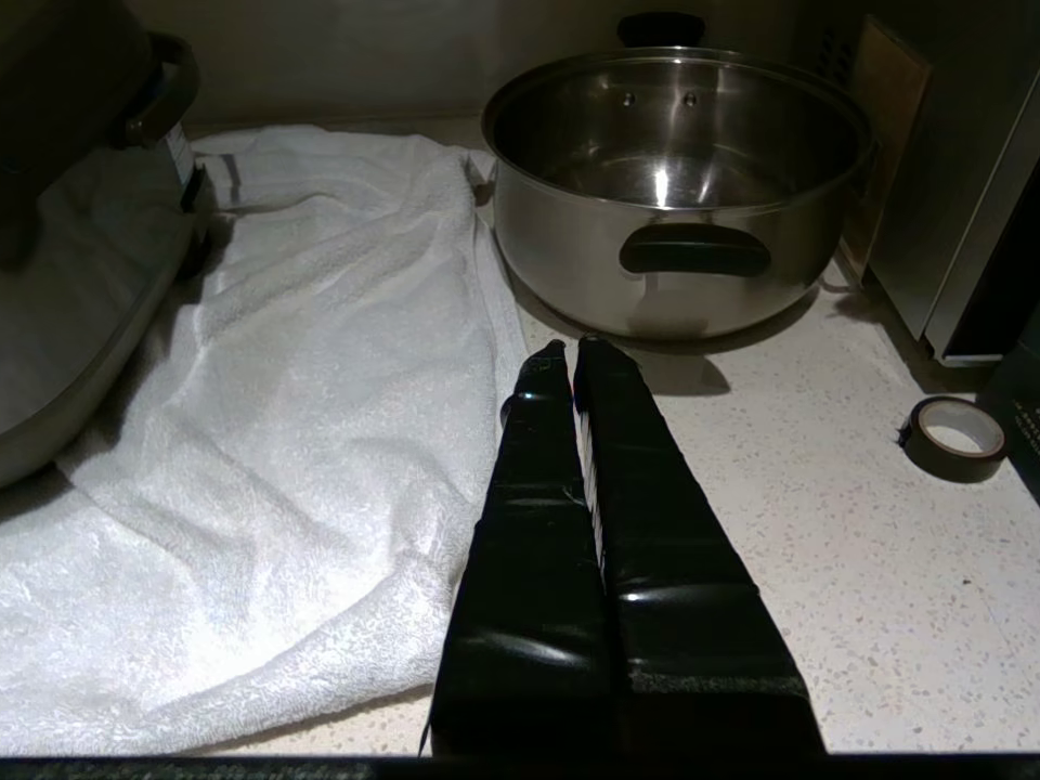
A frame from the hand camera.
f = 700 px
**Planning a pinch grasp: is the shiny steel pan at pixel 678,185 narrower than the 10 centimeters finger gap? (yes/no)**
No

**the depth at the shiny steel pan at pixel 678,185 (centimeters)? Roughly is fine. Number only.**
56

